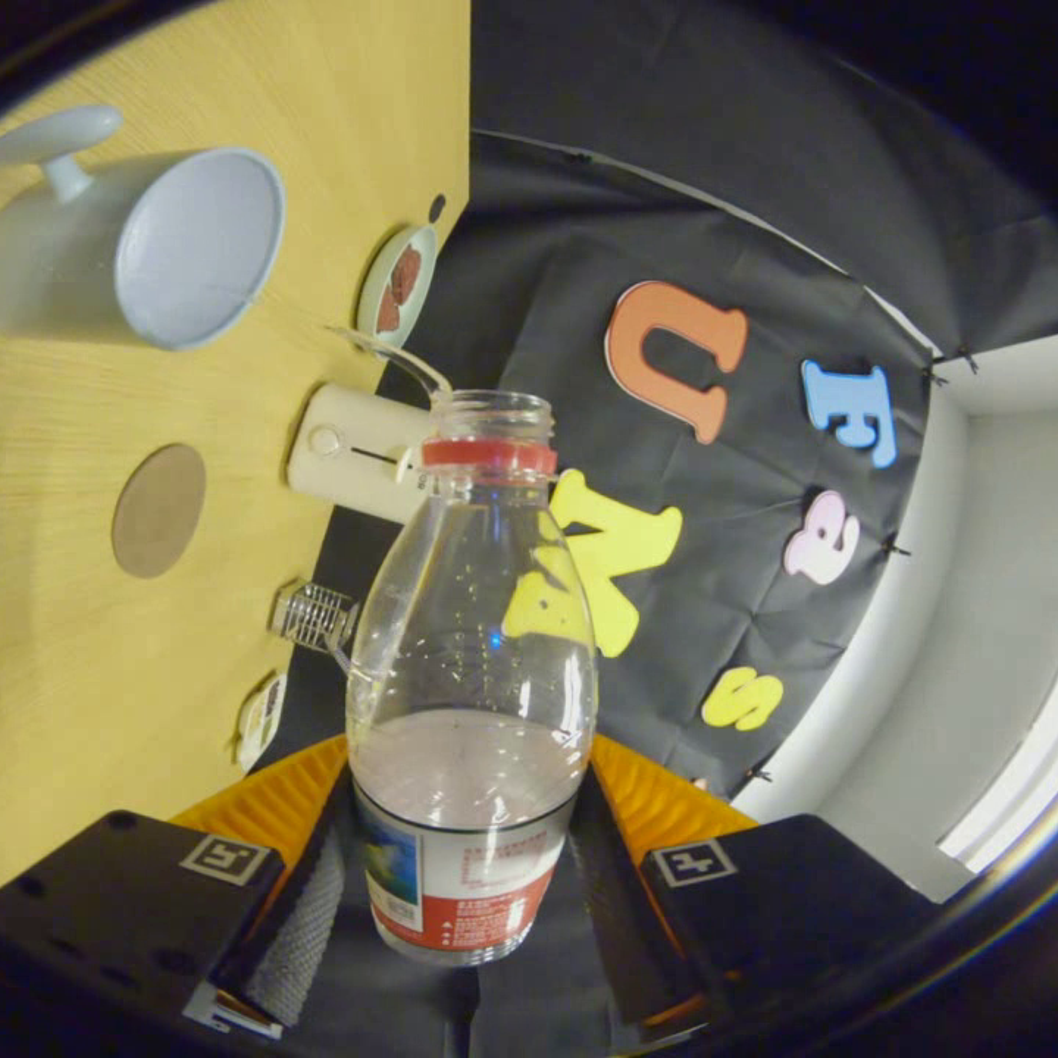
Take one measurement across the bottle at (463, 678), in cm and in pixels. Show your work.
True size ≈ 5.7 cm
Opposite edges: (348, 678), (595, 678)
Size in pixels = 595 − 348 = 247 px
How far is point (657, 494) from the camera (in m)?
0.87
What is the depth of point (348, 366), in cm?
55.6
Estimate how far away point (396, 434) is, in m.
0.46
